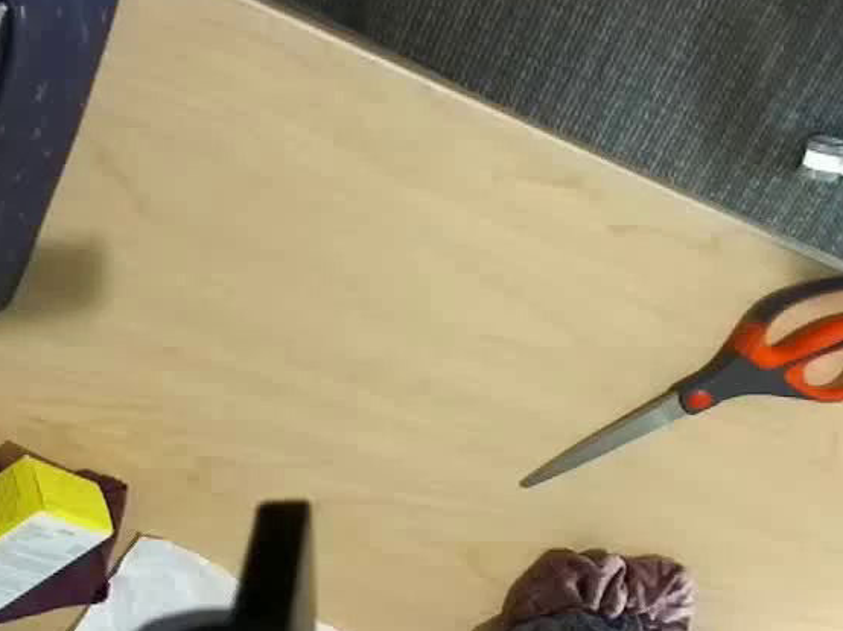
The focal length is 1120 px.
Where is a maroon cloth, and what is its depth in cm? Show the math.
Pixel: (639, 589)
Opposite edges: (524, 573), (690, 620)
Apparent size = sqrt((690 - 524)^2 + (620 - 573)^2) = 173 px
True size: about 10.1 cm
Distance from the camera = focal length * true size / apparent size = 1120 * 10.1 / 173 = 65.4 cm
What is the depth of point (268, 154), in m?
0.50
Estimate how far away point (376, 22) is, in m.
1.24
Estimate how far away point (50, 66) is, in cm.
40.7
